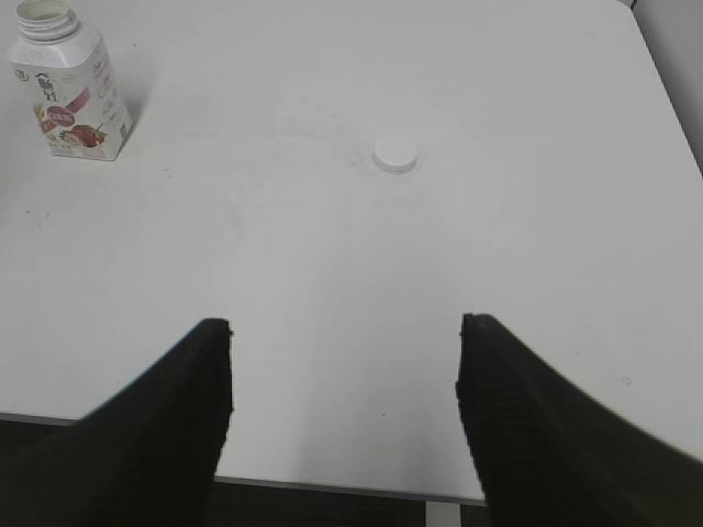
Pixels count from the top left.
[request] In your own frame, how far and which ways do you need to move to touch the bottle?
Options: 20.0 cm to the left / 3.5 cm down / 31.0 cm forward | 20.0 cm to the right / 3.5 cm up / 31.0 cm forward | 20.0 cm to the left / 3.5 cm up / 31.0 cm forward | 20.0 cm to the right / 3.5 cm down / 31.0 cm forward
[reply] 20.0 cm to the left / 3.5 cm up / 31.0 cm forward
